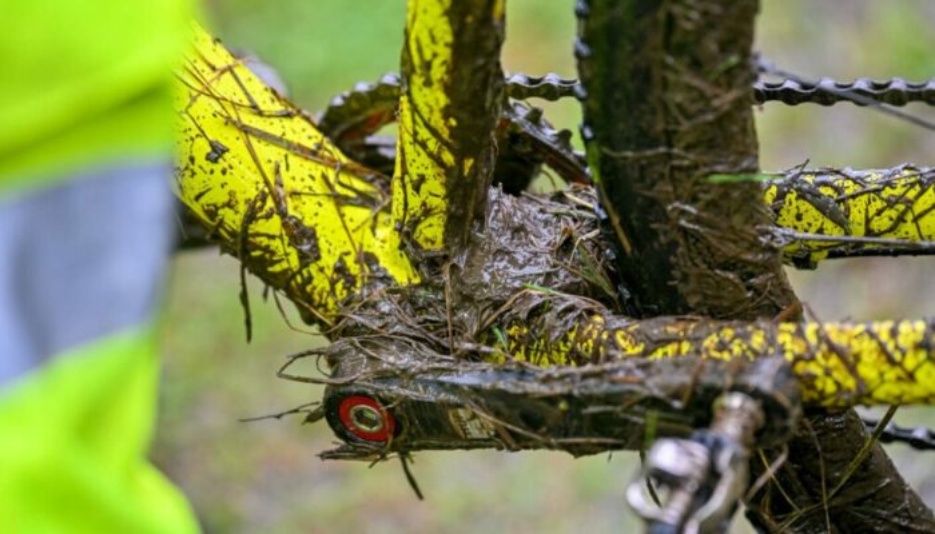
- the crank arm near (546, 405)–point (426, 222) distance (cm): 14
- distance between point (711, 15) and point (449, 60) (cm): 12
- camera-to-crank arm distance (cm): 73
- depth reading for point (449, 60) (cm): 75
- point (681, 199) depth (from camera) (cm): 73
